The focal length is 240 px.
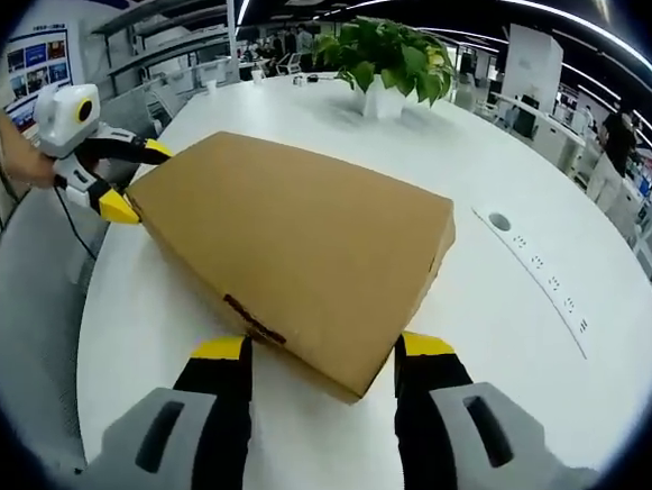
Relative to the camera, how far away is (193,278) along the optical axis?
0.428ft

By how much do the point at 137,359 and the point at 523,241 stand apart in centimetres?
49.6

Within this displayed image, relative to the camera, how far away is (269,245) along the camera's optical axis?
13.4cm

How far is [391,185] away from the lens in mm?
173

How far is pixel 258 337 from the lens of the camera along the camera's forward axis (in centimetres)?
11.0

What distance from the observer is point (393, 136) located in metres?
0.48

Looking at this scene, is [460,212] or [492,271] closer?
[492,271]

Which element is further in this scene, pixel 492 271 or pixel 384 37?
pixel 384 37

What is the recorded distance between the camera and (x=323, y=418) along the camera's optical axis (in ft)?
0.46

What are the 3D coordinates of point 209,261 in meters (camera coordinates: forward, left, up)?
(0.127, 0.068, -0.010)

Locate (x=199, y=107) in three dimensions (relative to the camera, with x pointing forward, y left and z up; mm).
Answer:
(823, 573, 615)

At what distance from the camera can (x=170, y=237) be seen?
141 mm

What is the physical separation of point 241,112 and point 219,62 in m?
1.65

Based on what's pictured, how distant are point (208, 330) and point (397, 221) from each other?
184mm

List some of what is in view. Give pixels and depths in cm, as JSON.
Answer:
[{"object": "potted plant", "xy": [386, 61], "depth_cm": 41.0}]

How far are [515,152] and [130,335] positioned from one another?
90.3 centimetres

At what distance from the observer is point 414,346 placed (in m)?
0.09
